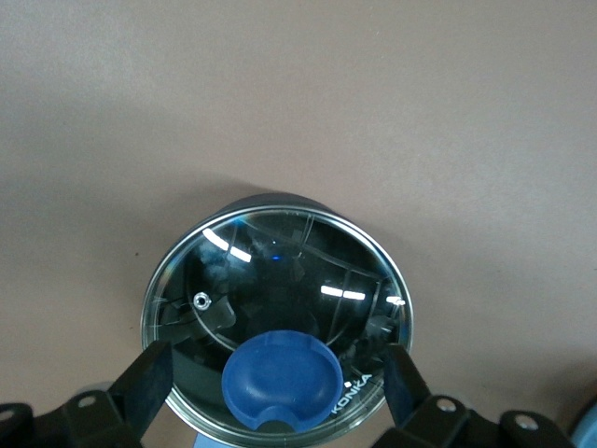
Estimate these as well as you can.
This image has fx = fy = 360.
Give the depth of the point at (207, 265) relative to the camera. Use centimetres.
Approx. 21.3 cm.
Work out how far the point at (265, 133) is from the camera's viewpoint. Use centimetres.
Approx. 27.9 cm.
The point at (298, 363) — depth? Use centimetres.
Approx. 18.1 cm.
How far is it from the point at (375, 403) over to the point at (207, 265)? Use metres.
Approx. 0.135 m.
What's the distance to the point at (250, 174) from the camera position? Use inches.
Approx. 11.2 in.
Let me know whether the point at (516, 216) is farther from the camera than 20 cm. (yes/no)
Yes.
